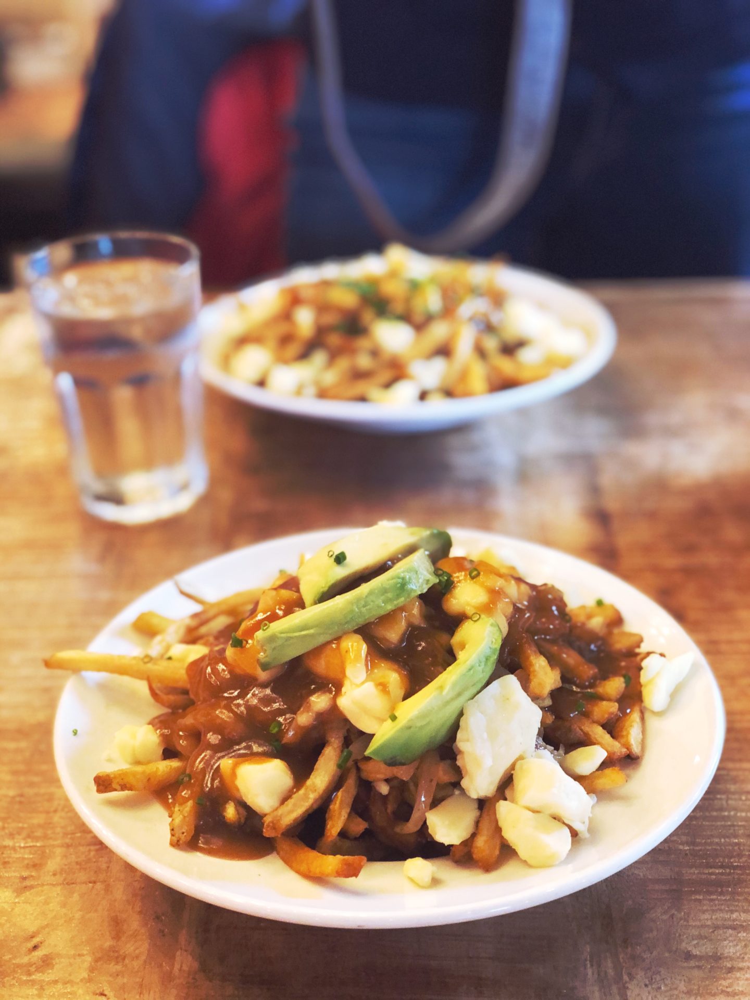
Which is the bigger of the two objects in reality, the white plate located at [384, 883] or the avocado slice located at [345, 611]? Use a full sentence. -> Regardless of how they appear in the image, the bigger of the white plate located at [384, 883] and the avocado slice located at [345, 611] is the white plate.
From this photo, how wide is the french fry located at [121, 666]? Use a full sentence. -> Edge to edge, the french fry located at [121, 666] spans 0.3 inches.
Which of the two, the french fry located at [121, 666] or the plate of poutine located at [386, 727], is further from the camera? Use a full sentence. -> Of the two, the french fry located at [121, 666] and the plate of poutine located at [386, 727], the farther is the french fry.
How big is the plate of poutine located at [386, 727] along its longest side? Use a full sentence. -> Lengthwise, the plate of poutine located at [386, 727] comes in at around 9.1 inches.
Please report the distance between the lens and the white plate located at [384, 883]. Use a full sentence. -> The distance between the lens and the white plate located at [384, 883] is 18.3 inches.
